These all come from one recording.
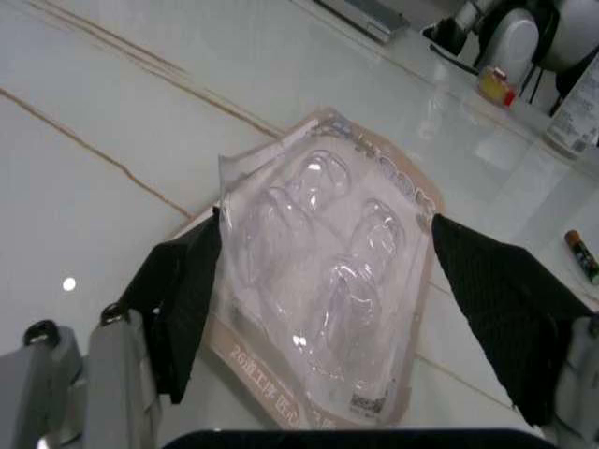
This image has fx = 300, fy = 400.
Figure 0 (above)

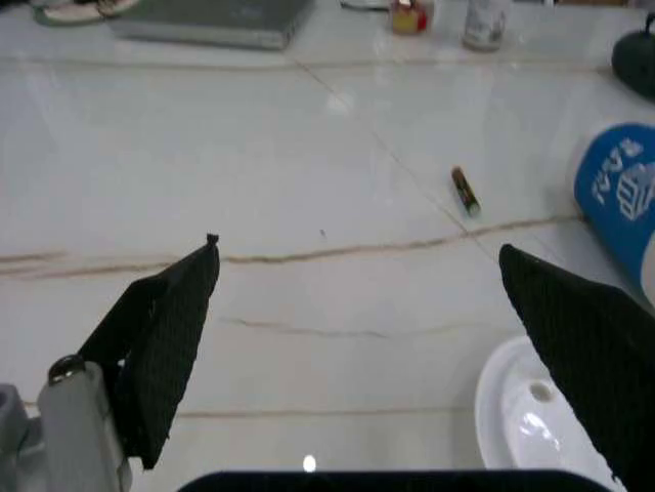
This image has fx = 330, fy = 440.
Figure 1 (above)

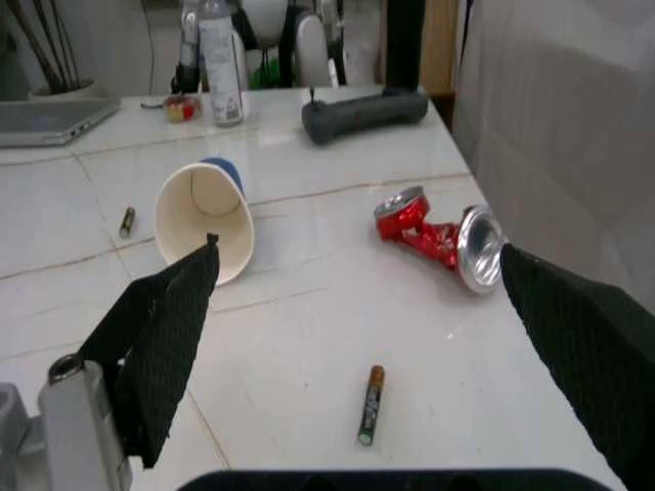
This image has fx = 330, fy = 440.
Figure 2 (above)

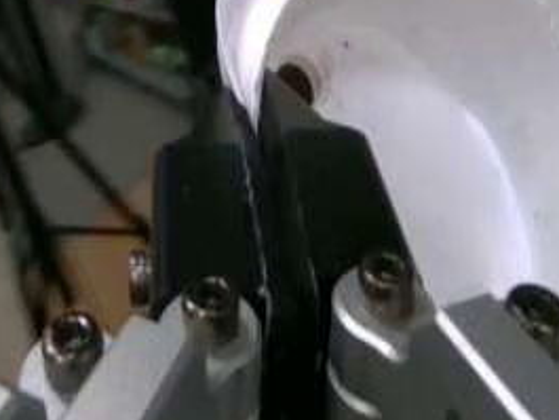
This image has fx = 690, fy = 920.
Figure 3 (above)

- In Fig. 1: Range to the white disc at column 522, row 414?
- about 195 millimeters
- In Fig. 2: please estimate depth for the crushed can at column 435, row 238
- about 317 millimeters
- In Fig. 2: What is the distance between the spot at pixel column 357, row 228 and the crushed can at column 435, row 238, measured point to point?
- about 89 millimeters
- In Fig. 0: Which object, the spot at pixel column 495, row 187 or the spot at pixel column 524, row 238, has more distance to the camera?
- the spot at pixel column 495, row 187
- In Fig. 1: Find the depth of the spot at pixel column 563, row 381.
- about 91 millimeters
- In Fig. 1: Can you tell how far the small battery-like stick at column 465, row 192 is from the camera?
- about 300 millimeters
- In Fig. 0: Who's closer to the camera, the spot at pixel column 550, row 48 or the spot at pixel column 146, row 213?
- the spot at pixel column 146, row 213
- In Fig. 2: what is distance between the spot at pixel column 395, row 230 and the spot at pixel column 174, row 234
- about 217 millimeters
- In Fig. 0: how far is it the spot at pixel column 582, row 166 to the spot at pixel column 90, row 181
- about 599 millimeters
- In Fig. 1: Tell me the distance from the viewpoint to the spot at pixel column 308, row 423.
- about 197 millimeters
